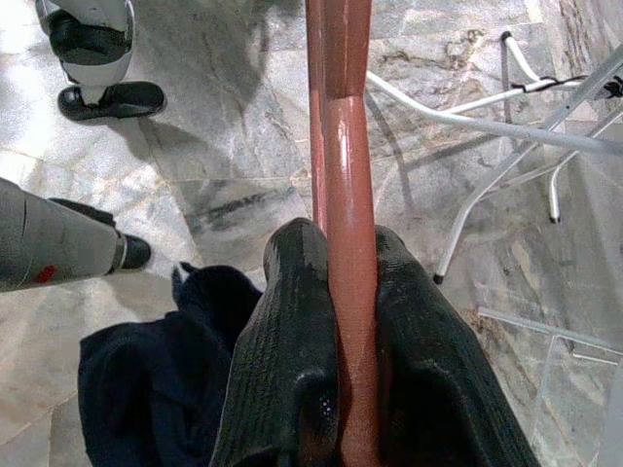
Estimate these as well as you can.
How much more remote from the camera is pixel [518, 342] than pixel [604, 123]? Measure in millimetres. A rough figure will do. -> Approx. 193 mm.
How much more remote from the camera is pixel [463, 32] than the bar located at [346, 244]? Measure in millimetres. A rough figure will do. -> Approx. 983 mm.
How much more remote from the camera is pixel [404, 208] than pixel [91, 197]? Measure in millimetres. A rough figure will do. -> Approx. 244 mm.
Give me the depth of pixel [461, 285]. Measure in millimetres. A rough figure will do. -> Approx. 1027 mm.
